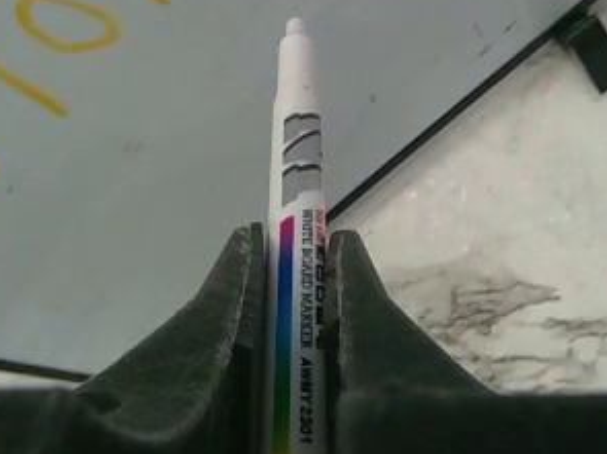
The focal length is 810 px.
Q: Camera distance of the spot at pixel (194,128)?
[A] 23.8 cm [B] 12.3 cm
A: [A]
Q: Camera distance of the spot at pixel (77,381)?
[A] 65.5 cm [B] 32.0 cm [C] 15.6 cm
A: [B]
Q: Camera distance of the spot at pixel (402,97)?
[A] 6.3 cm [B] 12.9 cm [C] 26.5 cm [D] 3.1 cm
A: [C]
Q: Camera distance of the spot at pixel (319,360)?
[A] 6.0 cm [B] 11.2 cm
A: [B]
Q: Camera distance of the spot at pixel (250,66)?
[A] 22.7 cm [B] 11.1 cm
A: [A]
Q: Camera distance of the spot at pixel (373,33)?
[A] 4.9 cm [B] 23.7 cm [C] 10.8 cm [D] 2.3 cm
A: [B]
